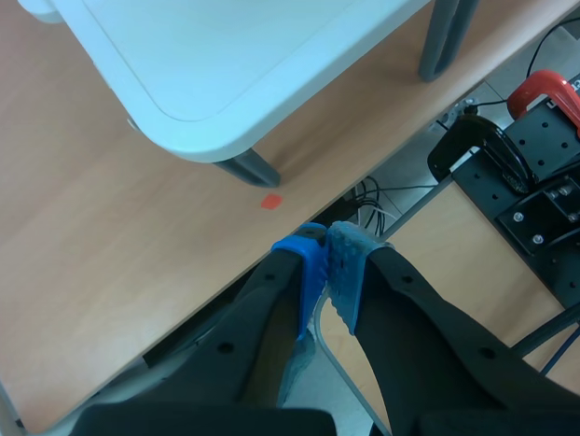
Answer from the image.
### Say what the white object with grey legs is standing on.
It is standing on a light wooden surface.

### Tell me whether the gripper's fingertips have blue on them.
Yes, they are blue.

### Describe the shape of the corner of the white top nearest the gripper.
The corner is rounded.

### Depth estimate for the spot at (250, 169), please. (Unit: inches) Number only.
14.5

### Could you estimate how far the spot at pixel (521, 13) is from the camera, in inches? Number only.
16.9

